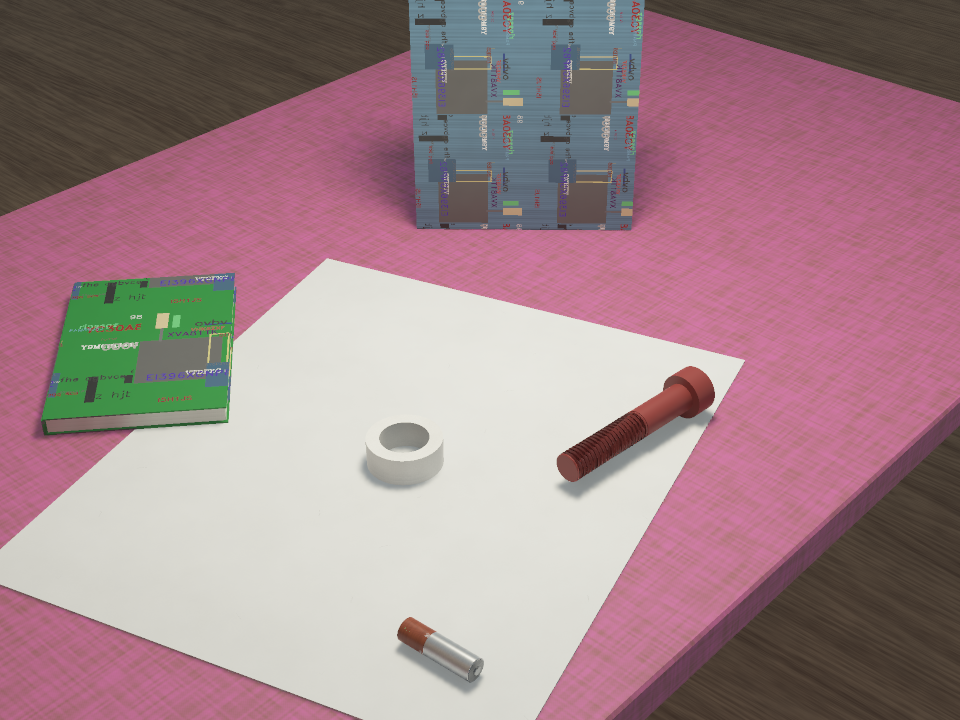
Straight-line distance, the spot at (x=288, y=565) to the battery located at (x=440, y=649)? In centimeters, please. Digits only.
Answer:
12
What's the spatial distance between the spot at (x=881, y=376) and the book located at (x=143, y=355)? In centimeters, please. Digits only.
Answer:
51
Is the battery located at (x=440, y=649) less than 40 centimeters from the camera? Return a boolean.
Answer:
False
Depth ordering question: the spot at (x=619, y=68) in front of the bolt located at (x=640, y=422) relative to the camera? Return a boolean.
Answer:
False
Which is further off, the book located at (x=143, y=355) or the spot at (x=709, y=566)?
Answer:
book located at (x=143, y=355)
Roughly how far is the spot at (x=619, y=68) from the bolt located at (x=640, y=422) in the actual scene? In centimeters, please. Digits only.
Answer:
32
